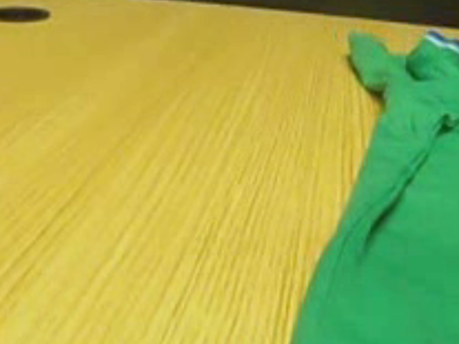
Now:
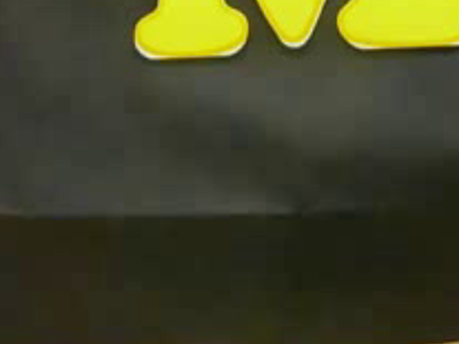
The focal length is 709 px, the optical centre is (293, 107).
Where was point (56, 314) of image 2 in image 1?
out of view
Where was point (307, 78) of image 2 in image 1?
out of view
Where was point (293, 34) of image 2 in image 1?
out of view
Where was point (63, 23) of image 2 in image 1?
out of view
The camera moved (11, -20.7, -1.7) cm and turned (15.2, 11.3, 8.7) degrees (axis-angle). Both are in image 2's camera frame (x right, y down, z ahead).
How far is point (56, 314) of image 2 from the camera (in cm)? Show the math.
In image 1: out of view, so can't triangulate
Depth ~ 64.1 cm
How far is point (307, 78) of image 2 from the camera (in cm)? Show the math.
In image 1: out of view, so can't triangulate
Depth ~ 66.1 cm
